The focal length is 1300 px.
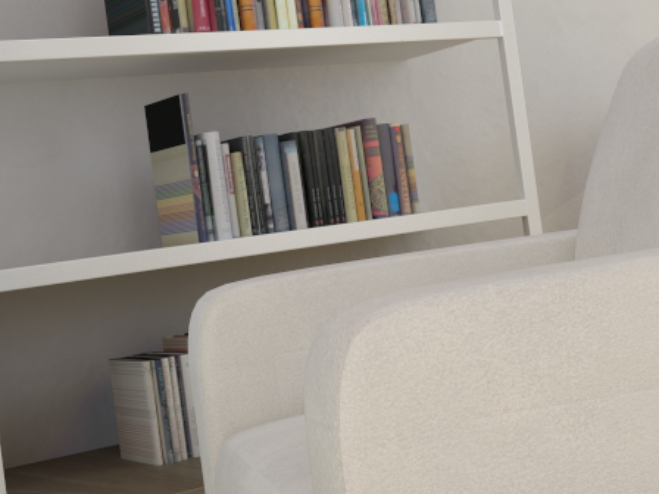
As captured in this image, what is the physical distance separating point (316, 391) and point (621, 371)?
0.86 feet

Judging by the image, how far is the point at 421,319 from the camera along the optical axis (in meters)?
1.10

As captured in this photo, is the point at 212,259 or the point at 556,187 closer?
the point at 212,259

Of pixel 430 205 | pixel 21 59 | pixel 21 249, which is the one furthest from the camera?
pixel 430 205

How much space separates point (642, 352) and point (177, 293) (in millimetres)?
2262

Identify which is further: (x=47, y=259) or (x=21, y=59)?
(x=47, y=259)

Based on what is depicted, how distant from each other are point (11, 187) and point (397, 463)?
2171 mm

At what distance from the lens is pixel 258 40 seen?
2.95 m

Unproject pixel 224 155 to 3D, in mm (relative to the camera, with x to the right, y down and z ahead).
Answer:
(-242, -211, 2977)

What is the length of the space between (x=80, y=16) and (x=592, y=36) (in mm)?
1759

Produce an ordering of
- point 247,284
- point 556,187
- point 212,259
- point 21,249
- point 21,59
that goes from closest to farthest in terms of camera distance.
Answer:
point 247,284
point 21,59
point 212,259
point 21,249
point 556,187

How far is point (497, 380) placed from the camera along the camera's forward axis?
112 centimetres

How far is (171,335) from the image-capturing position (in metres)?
3.07

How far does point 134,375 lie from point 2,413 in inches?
15.5

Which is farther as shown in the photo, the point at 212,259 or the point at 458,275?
the point at 212,259

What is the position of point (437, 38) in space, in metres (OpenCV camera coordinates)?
(0.27, -0.52, 3.25)

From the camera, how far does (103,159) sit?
3221 mm

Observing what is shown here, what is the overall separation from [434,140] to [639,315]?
8.80ft

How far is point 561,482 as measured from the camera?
3.71 ft

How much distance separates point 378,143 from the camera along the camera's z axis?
3199mm

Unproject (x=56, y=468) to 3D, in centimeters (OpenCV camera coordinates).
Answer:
(-62, 50, 296)

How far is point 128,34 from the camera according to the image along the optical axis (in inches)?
116

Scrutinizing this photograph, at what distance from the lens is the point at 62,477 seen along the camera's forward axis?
2.83 meters
